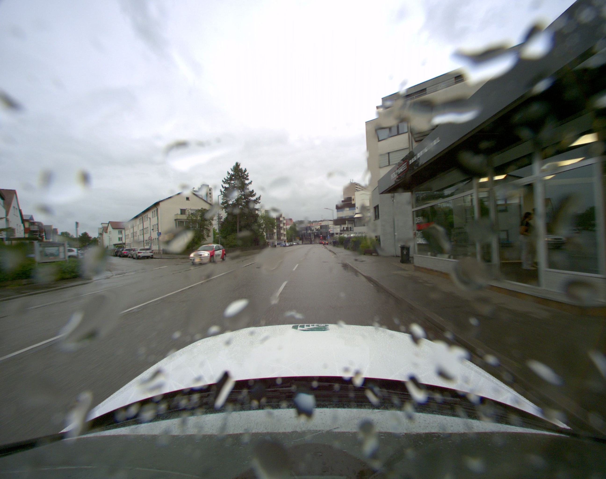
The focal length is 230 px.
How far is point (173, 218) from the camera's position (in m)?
40.8

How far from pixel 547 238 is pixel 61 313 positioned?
10.7 meters

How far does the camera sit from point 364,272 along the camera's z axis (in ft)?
32.3

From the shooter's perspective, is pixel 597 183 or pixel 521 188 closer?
pixel 597 183

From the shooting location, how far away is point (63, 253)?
40.8 ft

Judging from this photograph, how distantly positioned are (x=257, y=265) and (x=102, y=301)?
8063 mm

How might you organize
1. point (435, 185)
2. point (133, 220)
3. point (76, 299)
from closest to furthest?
point (76, 299) < point (435, 185) < point (133, 220)

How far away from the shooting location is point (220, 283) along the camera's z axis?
26.6ft

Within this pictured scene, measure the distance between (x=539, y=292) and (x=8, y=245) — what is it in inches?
1656

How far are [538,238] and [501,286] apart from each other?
1175mm

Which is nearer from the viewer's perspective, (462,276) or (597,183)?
(597,183)

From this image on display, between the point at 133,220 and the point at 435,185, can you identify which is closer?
the point at 435,185

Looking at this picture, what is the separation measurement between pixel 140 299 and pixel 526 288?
354 inches

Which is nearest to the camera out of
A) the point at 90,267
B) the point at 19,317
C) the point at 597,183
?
the point at 597,183

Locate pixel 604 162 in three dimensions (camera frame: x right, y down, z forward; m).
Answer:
(4.60, -1.16, 3.51)

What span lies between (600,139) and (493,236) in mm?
2476

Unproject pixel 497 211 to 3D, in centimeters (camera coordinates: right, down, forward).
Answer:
(463, -65, 551)

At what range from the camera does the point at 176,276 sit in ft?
34.1

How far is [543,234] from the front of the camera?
440 centimetres

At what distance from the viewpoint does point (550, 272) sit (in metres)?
4.22

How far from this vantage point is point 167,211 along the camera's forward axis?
132 ft

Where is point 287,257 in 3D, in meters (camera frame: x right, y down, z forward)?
(-1.71, 1.67, 20.16)

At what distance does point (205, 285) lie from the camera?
25.8 feet
